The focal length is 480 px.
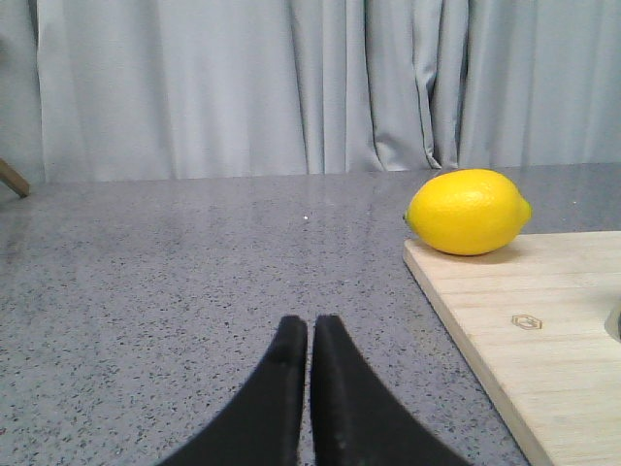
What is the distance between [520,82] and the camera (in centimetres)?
72.9

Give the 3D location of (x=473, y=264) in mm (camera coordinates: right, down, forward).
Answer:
(123, 39, 362)

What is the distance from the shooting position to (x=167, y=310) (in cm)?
34.5

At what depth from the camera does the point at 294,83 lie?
687 mm

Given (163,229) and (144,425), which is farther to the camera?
(163,229)

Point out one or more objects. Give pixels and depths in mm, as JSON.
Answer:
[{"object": "lemon", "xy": [468, 213], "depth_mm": 345}]

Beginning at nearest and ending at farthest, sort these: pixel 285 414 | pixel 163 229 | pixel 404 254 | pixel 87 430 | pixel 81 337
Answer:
pixel 285 414, pixel 87 430, pixel 81 337, pixel 404 254, pixel 163 229

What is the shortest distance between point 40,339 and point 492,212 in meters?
0.317

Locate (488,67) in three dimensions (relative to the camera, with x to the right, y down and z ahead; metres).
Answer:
(0.254, -0.209, 0.691)

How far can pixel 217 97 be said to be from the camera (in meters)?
0.690

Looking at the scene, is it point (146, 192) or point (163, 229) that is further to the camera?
point (146, 192)

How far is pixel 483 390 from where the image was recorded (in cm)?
25.7

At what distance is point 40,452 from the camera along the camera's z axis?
0.223 metres

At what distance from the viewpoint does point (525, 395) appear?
0.227 meters

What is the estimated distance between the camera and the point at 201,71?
68.4cm

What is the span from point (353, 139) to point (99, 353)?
0.492m

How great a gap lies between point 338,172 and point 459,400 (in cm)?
50.2

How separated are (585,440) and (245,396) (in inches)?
7.31
